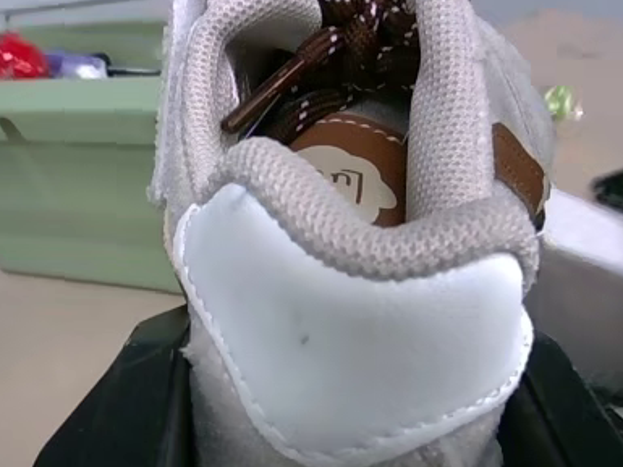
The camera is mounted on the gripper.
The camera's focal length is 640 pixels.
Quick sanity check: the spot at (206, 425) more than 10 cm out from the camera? no
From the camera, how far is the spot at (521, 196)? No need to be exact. 9 cm
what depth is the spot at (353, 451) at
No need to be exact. 6 cm
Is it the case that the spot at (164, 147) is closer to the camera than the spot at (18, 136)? yes
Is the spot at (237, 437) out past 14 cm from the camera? no
